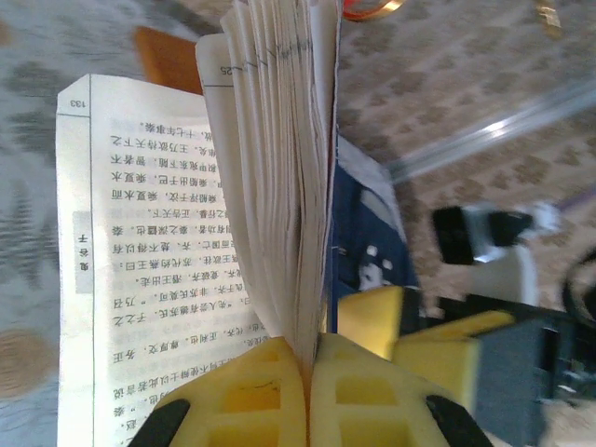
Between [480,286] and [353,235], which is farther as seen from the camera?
[353,235]

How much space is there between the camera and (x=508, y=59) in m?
0.642

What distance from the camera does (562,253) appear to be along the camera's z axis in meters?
0.725

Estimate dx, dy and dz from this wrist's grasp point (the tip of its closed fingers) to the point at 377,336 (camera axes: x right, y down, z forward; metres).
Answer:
(0.054, 0.047, 0.169)

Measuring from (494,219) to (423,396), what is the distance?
193 millimetres

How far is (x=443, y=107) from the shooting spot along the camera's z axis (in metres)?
0.755

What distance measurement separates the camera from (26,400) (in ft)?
0.710

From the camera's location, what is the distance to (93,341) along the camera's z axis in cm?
24.5

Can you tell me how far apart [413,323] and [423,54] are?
50.0 cm

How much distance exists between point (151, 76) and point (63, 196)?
18.3 centimetres

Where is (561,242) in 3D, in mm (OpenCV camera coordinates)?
(528, 38, 730)

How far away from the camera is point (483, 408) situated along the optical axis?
0.494ft

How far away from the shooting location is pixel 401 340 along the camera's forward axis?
0.171 m

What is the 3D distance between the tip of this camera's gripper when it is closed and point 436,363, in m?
0.089

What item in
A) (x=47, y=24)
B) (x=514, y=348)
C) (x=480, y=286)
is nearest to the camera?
(x=514, y=348)

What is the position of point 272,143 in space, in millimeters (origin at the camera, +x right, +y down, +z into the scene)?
(-7, -20, 89)

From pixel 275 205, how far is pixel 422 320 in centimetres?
22.5

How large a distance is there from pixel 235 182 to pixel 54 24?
0.326 metres

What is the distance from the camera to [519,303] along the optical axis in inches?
7.89

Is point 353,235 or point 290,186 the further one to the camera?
point 353,235

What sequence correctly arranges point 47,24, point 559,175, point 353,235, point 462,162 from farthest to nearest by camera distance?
1. point 462,162
2. point 559,175
3. point 353,235
4. point 47,24

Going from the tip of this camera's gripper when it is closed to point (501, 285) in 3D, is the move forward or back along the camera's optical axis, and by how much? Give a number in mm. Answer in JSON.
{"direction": "forward", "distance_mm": 130}

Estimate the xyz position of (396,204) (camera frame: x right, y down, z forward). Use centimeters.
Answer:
(25.4, -5.3, 97.0)

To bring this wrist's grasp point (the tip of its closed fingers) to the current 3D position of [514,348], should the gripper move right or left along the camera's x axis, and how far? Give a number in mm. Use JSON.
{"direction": "right", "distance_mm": 93}

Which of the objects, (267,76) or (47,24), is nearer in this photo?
(267,76)

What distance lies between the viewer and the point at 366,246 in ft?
1.737

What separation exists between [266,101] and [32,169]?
9.90 inches
